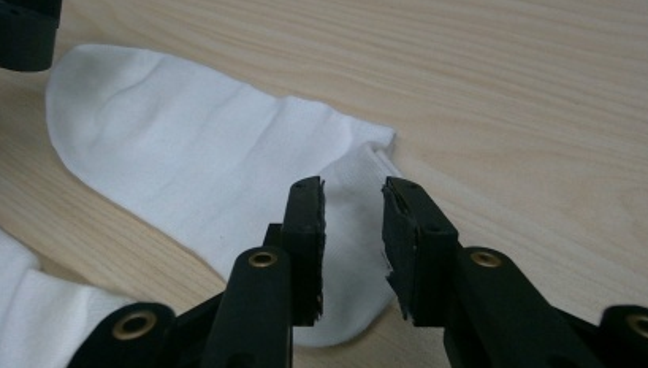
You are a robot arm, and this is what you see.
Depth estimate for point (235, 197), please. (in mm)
142
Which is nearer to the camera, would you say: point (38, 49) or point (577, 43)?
point (38, 49)
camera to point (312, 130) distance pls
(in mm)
149
